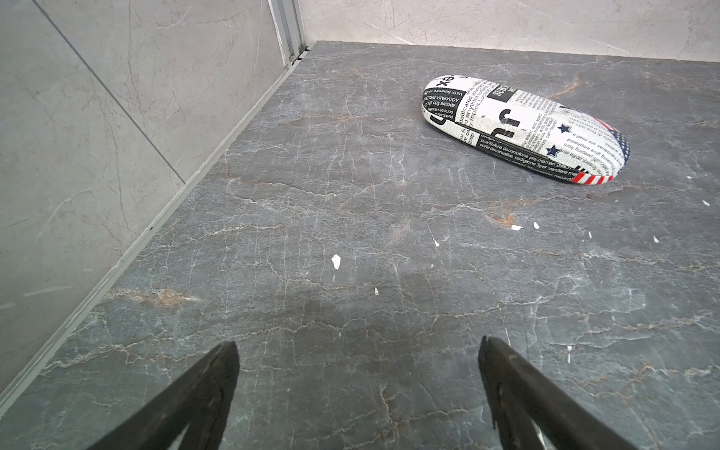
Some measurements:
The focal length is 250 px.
The camera's distance to the surface at (x=161, y=182) comes out to 26.9 centimetres.
Measured from the camera, the surface at (x=561, y=60) is 30.4 centimetres away.
In the depth comparison of the surface at (x=299, y=37) and the surface at (x=326, y=300), the closer one is the surface at (x=326, y=300).
Comparing how far the surface at (x=301, y=236) and the surface at (x=361, y=97) are from the camera, the farther is the surface at (x=361, y=97).
Straight-line distance, the surface at (x=301, y=236) to the surface at (x=158, y=206): 19.3 centimetres.
